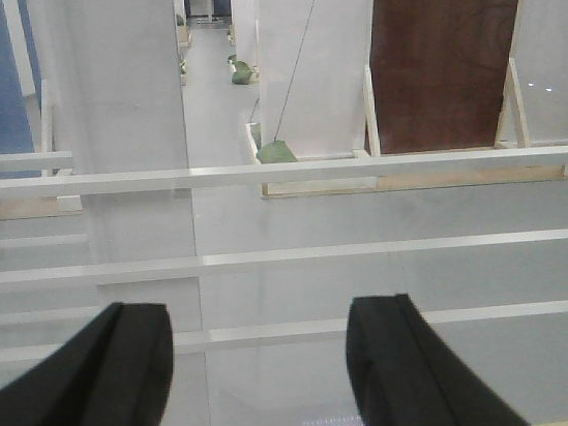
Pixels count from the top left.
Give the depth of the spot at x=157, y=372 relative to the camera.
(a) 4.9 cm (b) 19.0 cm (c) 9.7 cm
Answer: c
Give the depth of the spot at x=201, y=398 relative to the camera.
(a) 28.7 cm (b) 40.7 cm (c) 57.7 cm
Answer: b
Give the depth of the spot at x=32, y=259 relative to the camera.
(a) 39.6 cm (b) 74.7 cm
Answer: a
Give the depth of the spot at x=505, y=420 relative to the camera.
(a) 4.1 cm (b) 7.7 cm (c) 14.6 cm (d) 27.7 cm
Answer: b
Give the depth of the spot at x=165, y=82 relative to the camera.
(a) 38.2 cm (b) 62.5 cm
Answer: a
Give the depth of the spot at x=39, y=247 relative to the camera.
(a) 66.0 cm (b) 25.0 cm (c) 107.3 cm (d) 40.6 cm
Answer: d
